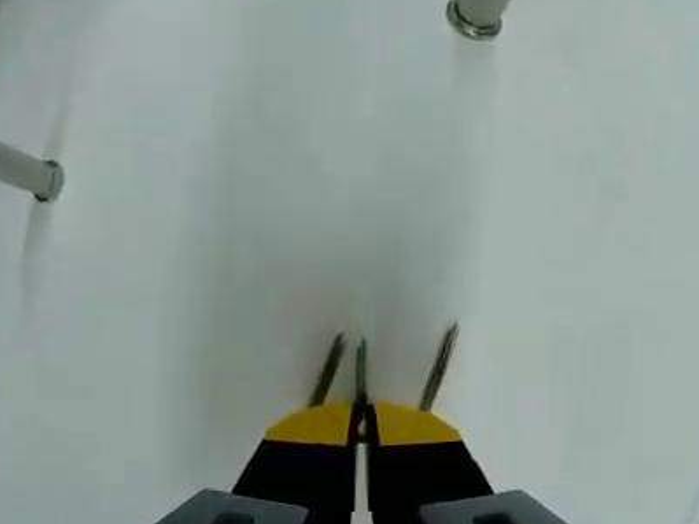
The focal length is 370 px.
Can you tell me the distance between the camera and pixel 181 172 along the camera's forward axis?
0.124 m

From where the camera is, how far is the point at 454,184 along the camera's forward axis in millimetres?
130

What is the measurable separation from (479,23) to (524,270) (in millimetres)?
106

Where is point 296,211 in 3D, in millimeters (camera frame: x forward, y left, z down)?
(126, 18, -17)

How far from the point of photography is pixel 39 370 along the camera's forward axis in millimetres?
116

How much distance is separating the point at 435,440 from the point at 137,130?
0.485ft

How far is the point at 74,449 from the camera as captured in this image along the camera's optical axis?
115mm

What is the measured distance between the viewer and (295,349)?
124 mm

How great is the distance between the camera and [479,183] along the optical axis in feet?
0.430

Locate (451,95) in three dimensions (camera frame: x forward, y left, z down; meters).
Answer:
(0.132, -0.040, -0.065)

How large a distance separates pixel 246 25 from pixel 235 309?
115mm

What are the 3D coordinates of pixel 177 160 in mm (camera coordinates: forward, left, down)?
(124, 64, -37)

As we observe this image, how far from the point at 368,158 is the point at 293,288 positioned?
5.3cm

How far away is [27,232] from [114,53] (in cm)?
9.0

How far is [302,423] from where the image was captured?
0.093 metres

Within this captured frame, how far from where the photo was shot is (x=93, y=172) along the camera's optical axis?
0.121 m

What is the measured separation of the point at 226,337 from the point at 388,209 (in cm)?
7.2

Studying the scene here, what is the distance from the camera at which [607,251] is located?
0.440 feet
